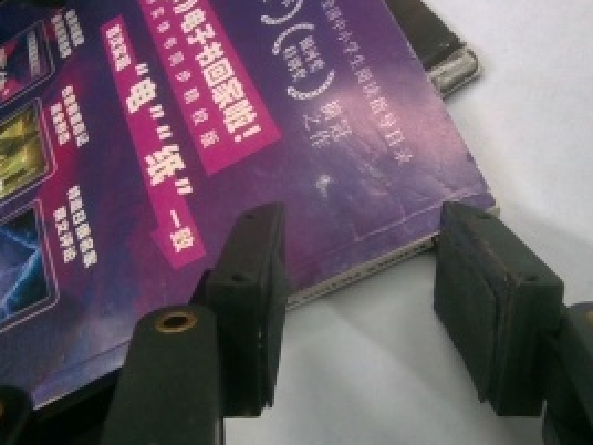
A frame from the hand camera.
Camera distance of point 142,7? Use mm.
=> ~177 millimetres
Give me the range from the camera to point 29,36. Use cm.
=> ~20.3 centimetres
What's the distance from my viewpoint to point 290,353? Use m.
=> ~0.119 metres
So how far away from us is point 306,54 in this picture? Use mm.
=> ~137 millimetres
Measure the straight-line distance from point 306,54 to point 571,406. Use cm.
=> ~10.9 centimetres
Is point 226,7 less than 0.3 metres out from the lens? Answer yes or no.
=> Yes
